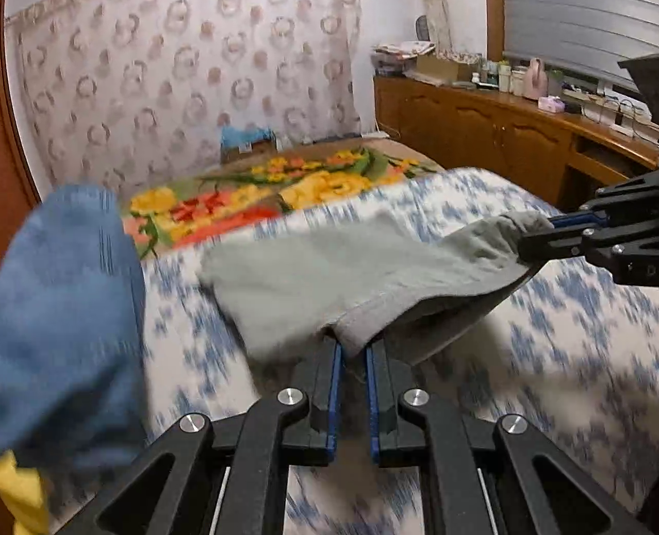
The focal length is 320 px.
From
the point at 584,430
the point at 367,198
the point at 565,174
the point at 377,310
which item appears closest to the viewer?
the point at 377,310

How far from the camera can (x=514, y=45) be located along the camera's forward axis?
4.232 feet

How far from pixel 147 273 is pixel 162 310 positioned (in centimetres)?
7.7

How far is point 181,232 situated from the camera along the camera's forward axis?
36.95 inches

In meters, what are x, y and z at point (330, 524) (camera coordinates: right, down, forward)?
(-0.003, 0.148, 0.140)

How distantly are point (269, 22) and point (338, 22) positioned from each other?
0.442m

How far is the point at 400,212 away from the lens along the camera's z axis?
1.274ft

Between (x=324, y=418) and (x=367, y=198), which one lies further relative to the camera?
(x=367, y=198)

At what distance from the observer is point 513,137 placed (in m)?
1.210

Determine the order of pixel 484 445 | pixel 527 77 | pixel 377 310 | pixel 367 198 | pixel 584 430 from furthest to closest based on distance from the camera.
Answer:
pixel 527 77, pixel 367 198, pixel 584 430, pixel 377 310, pixel 484 445

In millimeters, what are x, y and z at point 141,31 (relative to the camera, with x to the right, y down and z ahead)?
(-1110, -1313, 1201)

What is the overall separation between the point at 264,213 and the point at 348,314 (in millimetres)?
907

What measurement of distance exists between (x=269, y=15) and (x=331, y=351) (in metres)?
2.068

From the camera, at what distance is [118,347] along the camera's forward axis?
17.6 centimetres

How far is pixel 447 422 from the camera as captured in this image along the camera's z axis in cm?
6.4

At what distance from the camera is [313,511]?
0.148m

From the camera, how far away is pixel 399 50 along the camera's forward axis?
1616 millimetres

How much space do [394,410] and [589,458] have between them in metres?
0.197

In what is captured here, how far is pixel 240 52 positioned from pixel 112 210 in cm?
177.5

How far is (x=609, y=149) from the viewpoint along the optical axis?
901 mm

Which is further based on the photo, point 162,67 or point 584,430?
point 162,67

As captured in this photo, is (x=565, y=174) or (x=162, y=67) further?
(x=162, y=67)

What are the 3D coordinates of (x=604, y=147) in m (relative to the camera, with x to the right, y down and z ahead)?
(1.161, -0.511, 0.913)
